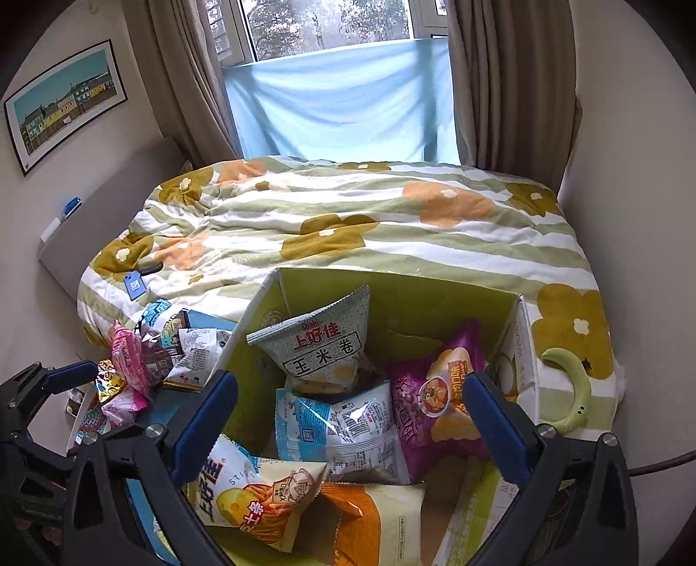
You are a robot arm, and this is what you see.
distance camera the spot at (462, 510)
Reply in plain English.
I'd say 7.0 inches.

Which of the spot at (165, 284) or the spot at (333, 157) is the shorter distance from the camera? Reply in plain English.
That would be the spot at (165, 284).

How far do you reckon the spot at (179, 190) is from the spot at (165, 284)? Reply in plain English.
roughly 22.6 inches

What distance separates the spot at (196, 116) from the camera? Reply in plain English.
Somewhere near 41.9 inches.

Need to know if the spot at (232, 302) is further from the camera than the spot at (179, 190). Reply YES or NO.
NO

